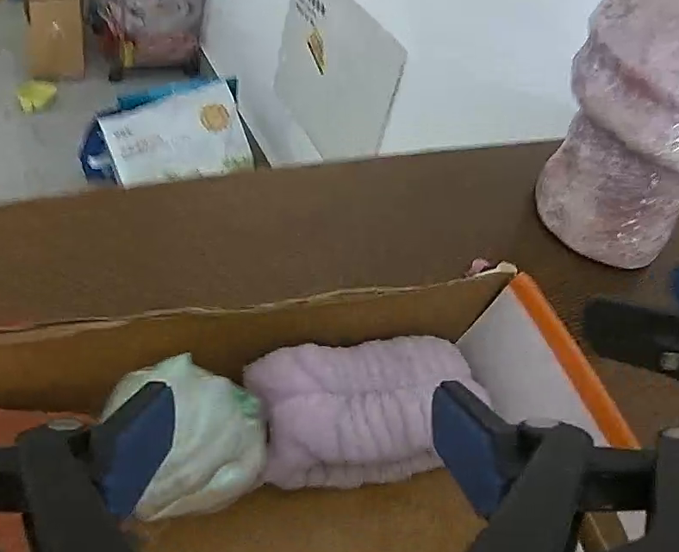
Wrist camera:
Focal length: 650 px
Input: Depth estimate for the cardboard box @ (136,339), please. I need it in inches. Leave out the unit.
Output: 9.5
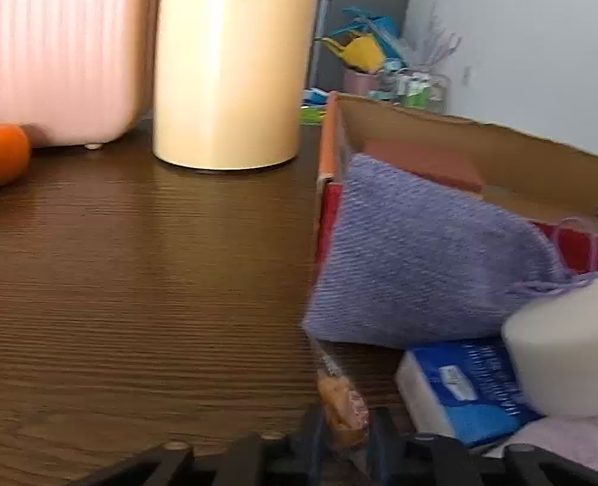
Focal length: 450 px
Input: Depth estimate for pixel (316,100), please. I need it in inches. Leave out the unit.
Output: 110.8
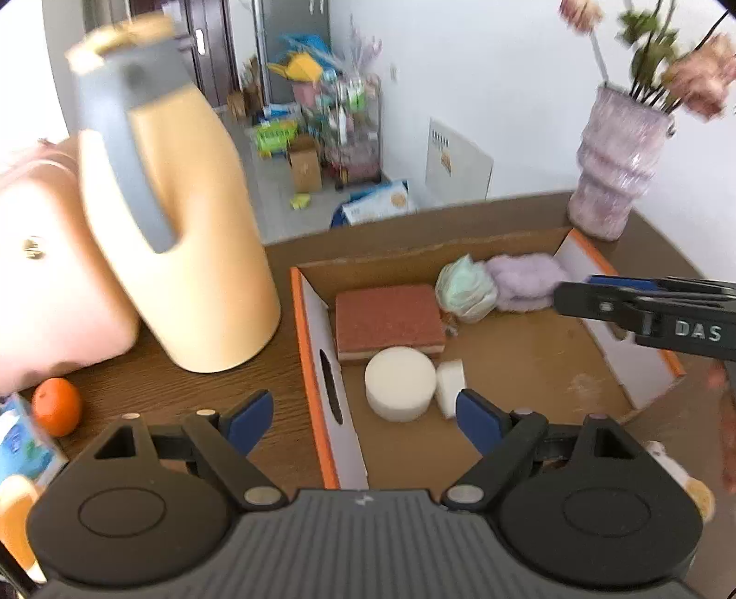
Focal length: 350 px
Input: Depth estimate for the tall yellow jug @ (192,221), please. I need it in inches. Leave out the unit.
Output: 8.3
